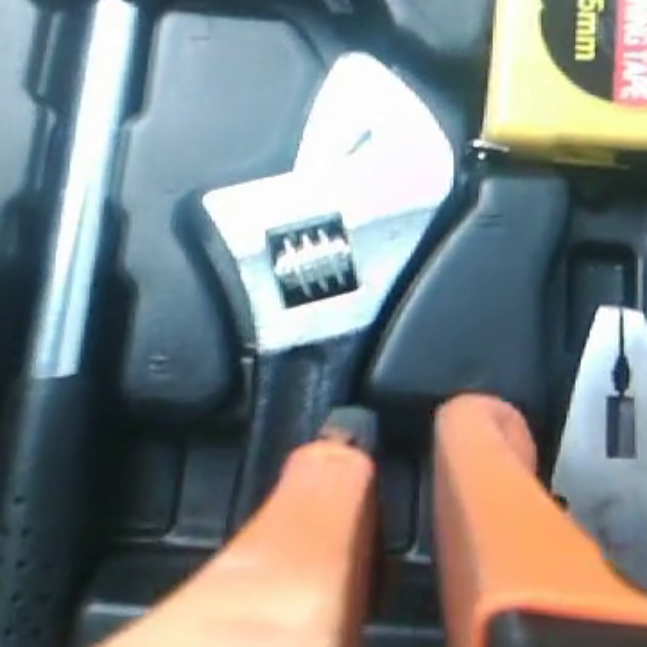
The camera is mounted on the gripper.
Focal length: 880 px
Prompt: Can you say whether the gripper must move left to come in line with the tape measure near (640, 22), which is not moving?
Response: nope

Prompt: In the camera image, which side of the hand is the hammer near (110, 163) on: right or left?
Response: left

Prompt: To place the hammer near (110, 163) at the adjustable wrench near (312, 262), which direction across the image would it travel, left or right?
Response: right

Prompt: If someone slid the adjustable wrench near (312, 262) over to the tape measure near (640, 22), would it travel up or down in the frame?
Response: up

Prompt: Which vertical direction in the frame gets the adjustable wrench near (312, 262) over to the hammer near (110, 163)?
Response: up

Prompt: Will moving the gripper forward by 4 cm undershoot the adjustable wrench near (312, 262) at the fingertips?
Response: yep

